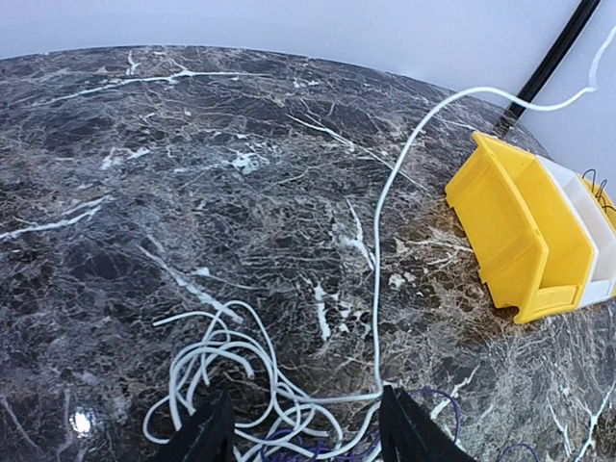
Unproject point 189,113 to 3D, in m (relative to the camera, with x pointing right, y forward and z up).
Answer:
(-0.109, 0.297, 0.117)

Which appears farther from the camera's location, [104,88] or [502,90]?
[502,90]

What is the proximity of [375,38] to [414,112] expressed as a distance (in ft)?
0.545

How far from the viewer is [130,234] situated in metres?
0.206

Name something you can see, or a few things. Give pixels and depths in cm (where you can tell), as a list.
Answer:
- yellow bin (524, 232): 22.4 cm
- thin purple strand (456, 409)

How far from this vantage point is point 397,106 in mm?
437

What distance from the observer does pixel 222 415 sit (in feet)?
0.254

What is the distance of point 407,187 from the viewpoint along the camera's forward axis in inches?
12.75

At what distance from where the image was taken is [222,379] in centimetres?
17.1

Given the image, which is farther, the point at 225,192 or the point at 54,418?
the point at 225,192

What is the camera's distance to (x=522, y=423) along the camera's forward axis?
198 millimetres

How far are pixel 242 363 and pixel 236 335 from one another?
1.8 cm

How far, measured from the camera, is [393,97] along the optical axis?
0.451 metres

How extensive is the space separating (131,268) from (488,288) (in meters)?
0.297

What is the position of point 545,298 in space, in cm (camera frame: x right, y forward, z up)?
(21.6, 23.1, -5.8)

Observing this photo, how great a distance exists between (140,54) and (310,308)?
1.218ft

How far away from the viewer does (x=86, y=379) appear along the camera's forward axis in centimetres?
14.4

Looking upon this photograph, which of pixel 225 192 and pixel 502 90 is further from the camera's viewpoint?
pixel 502 90
